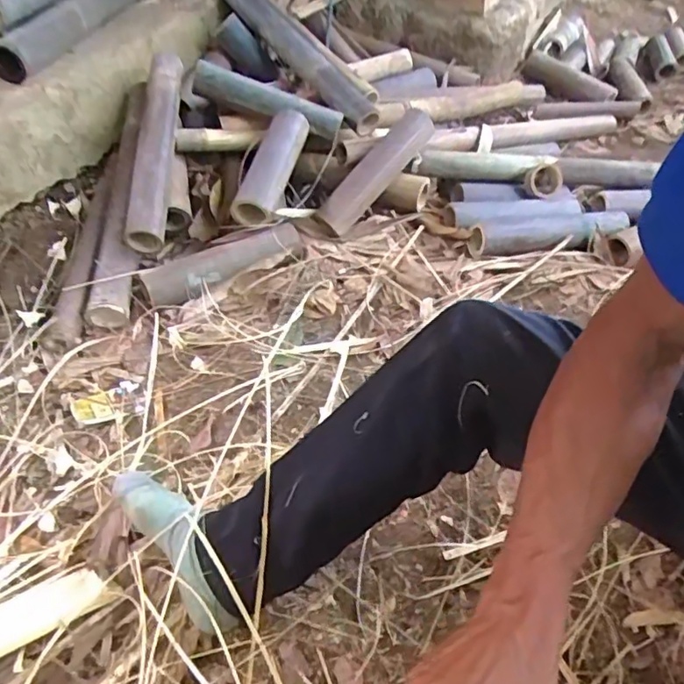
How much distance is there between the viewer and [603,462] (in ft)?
1.275

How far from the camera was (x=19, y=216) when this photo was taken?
1.103 meters

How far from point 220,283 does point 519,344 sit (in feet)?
2.347

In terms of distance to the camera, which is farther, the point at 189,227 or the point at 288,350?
the point at 189,227

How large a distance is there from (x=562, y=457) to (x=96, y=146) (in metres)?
1.172

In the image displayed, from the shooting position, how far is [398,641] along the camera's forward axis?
0.707 metres

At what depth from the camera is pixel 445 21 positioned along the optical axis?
1.646 m

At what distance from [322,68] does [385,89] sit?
0.700ft

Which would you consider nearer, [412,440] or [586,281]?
[412,440]

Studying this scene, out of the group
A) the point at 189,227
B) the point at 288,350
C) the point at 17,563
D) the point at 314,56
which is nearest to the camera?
the point at 17,563

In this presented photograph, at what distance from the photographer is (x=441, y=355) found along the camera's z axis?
55.8 cm

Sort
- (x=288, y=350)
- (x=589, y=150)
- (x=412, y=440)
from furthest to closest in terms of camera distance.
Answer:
(x=589, y=150)
(x=288, y=350)
(x=412, y=440)

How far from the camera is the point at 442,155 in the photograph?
4.252ft

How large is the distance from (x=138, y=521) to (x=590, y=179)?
1248 mm

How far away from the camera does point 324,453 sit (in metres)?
0.646

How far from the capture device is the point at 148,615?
684 mm

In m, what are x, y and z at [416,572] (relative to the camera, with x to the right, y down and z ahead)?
(0.100, 0.306, 0.760)

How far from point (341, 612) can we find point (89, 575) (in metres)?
0.314

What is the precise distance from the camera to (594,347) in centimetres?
41.1

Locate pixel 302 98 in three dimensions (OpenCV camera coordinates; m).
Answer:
(-0.092, -0.564, 1.324)

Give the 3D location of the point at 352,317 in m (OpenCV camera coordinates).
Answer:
(0.019, -0.046, 1.086)

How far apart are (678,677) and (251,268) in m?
0.913

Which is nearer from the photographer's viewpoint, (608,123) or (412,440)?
(412,440)
